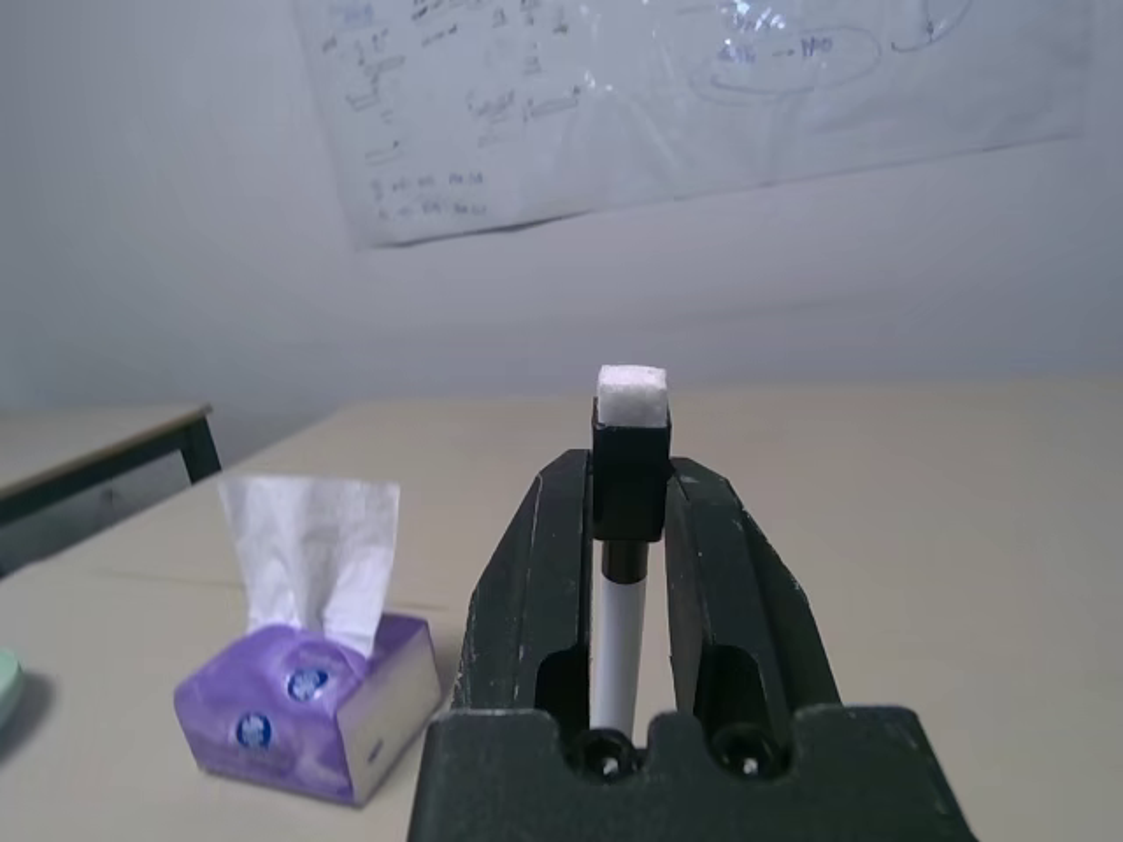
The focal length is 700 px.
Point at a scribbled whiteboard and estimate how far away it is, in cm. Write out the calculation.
Pixel: (700, 104)
Endpoints: (323, 123), (1083, 123)
Span in the image = 1083 - 323 = 760 px
True span: about 148.1 cm
Distance from the camera = focal length * true span / span in the image = 700 * 148.1 / 760 = 136.4 cm
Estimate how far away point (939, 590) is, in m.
0.50
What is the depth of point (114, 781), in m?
0.43
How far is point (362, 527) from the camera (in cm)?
42.3
